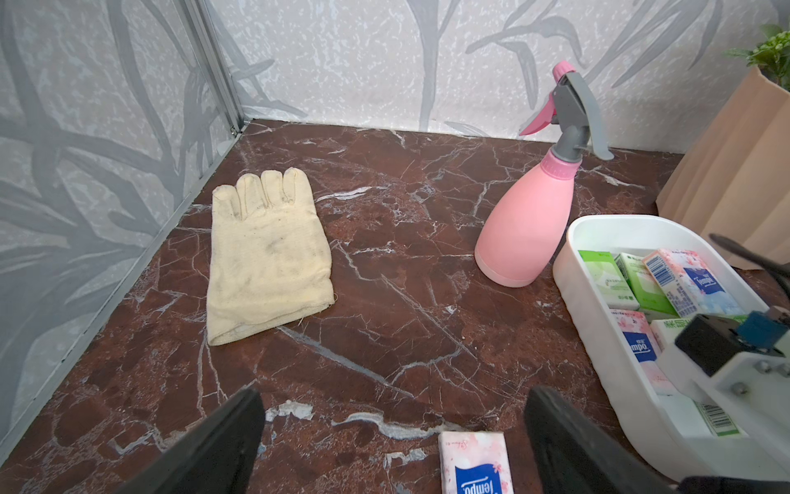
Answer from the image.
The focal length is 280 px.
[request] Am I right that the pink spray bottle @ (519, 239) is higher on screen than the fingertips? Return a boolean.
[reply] True.
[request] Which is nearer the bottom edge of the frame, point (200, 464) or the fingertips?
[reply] Point (200, 464).
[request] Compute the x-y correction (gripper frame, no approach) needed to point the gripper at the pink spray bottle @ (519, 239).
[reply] Right: 13.2cm and down: 3.8cm.
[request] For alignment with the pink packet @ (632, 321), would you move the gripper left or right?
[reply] Right.
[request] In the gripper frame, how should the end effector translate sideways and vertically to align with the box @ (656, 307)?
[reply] Right: 28.4cm and down: 10.4cm.
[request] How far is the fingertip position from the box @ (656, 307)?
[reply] About 34.9cm.
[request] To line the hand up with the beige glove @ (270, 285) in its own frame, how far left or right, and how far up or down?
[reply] Left: 14.2cm and down: 9.6cm.
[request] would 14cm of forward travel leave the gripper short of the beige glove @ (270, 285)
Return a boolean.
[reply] True
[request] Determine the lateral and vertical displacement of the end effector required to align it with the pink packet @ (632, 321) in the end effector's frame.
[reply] Right: 24.6cm and down: 10.7cm.
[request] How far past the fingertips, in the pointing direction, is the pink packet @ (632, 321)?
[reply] About 15.8cm.
